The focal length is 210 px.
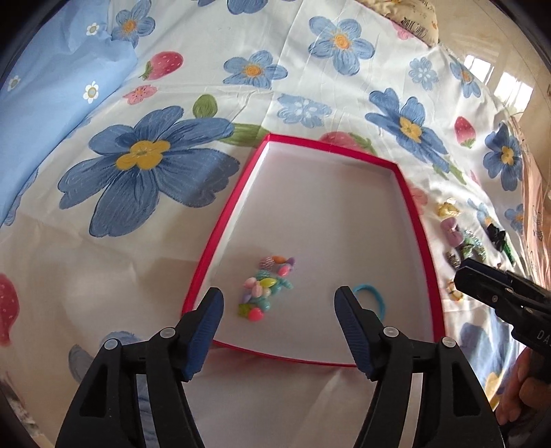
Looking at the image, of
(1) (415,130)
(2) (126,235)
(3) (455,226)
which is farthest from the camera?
(1) (415,130)

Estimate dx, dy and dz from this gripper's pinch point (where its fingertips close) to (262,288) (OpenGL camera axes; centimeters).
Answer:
(-1.3, -0.7, -3.5)

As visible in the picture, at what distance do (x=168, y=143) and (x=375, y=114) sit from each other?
0.47 meters

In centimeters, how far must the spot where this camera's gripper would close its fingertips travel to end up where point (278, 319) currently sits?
4.5

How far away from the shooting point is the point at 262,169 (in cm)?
27.5

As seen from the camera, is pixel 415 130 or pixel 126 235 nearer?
pixel 126 235

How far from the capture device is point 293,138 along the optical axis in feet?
0.98

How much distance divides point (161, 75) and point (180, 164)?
0.36 m

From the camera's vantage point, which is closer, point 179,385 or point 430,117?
point 179,385

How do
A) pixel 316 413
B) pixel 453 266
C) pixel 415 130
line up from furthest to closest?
1. pixel 415 130
2. pixel 453 266
3. pixel 316 413

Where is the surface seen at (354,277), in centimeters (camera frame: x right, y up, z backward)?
(7.2, -4.0, -19.1)

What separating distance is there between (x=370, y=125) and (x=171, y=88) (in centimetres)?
44.9

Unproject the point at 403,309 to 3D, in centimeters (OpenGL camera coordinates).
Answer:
(12.0, -7.1, -17.1)

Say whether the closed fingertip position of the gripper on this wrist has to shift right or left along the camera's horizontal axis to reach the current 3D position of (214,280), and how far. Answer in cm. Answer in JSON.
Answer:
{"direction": "left", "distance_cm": 5.5}

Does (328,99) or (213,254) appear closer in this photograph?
(213,254)

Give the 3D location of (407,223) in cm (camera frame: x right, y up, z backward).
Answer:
(16.2, 1.6, -23.3)

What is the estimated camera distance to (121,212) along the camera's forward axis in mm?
187

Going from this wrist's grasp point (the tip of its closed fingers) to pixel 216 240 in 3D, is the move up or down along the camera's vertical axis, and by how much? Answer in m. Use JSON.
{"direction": "up", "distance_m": 0.031}

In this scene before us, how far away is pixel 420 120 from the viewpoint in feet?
1.51

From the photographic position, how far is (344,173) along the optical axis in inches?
11.52

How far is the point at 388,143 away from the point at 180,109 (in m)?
0.42

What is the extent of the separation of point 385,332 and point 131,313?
174 millimetres

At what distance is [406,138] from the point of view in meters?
0.42

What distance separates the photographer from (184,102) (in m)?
0.32

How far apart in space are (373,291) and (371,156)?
219 millimetres

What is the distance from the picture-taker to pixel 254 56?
362mm

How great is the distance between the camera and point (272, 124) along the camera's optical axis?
13.71 inches
